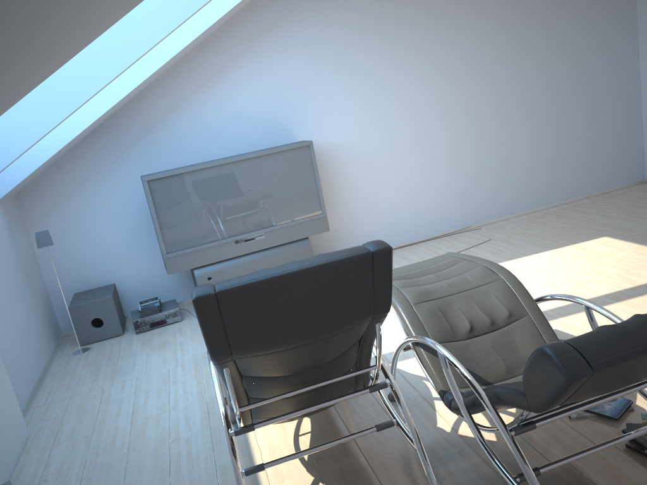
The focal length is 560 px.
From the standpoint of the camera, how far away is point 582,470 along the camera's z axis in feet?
8.21

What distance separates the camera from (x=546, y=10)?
648cm

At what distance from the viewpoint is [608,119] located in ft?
22.9

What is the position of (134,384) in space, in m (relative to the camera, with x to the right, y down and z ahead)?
(-1.45, 1.09, 4.29)

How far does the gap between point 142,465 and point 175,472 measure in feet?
0.84

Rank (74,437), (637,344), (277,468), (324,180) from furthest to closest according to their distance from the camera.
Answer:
(324,180)
(74,437)
(277,468)
(637,344)

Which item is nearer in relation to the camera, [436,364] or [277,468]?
[436,364]

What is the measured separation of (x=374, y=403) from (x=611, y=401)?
128 cm

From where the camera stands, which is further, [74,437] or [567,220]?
[567,220]

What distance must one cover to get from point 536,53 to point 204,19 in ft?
12.8

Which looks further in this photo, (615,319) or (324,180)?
(324,180)

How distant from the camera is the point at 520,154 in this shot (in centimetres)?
674

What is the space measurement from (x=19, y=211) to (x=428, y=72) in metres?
4.45

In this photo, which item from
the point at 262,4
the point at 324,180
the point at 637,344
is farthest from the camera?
the point at 324,180

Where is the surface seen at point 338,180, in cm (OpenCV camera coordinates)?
(17, -69, 620)

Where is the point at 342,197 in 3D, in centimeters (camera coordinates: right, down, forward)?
(21, -50, 625)

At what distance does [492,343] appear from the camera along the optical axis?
285 centimetres

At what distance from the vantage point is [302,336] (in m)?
2.13

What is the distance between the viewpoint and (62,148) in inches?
190

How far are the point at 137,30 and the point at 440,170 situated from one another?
3.94 metres

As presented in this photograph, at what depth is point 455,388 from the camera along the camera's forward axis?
2411 millimetres

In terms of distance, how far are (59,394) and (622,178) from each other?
22.4 feet

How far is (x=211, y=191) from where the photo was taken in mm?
5372
